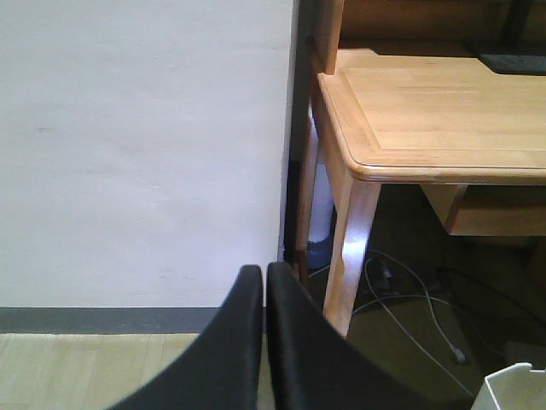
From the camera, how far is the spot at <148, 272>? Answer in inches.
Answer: It's 41.1in away.
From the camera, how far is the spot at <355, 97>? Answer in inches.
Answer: It's 25.6in away.
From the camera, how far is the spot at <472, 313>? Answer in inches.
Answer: It's 50.7in away.
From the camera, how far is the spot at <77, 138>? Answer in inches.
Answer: It's 32.5in away.
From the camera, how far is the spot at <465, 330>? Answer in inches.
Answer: It's 48.8in away.
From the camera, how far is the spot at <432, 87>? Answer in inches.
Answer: It's 26.7in away.
